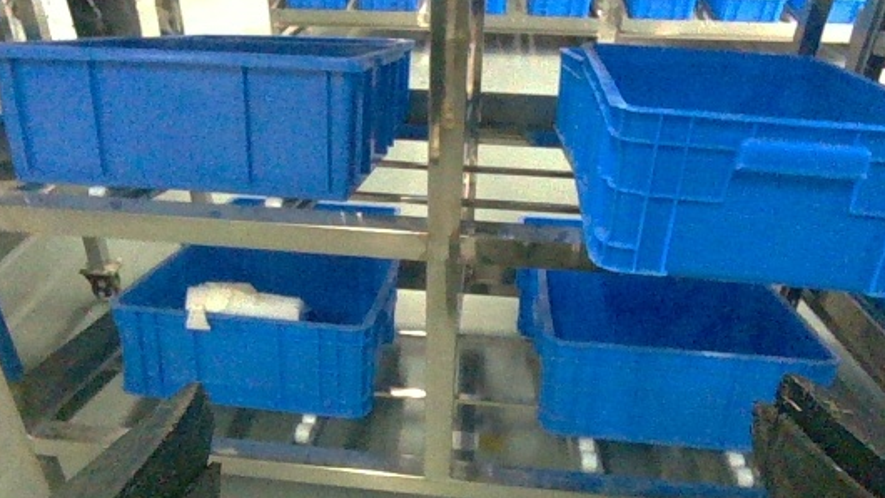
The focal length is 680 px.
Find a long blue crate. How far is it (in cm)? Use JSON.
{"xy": [194, 116], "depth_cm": 80.9}
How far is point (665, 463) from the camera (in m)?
1.199
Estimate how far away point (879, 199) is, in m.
0.592
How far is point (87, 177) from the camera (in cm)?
85.6
